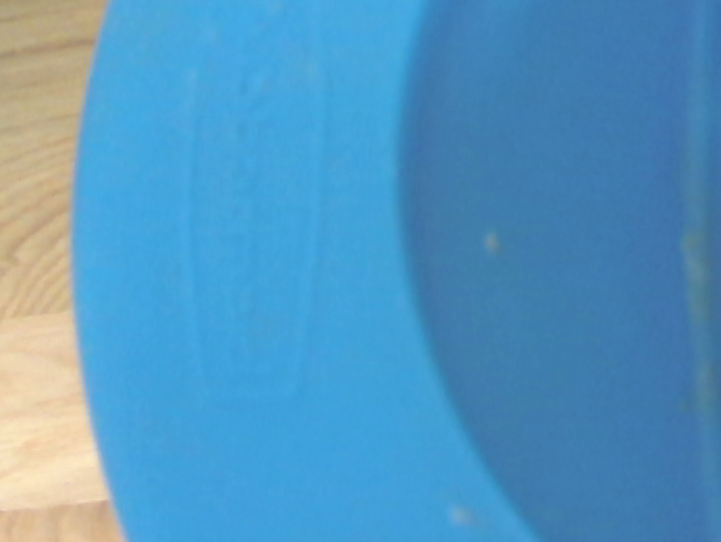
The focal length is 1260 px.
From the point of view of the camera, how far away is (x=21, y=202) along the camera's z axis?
344 millimetres

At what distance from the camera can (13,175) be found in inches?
13.60

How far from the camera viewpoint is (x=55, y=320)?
0.337 meters

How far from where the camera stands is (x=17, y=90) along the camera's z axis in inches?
13.77

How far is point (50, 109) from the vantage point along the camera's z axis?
348 mm

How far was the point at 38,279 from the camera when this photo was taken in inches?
13.36
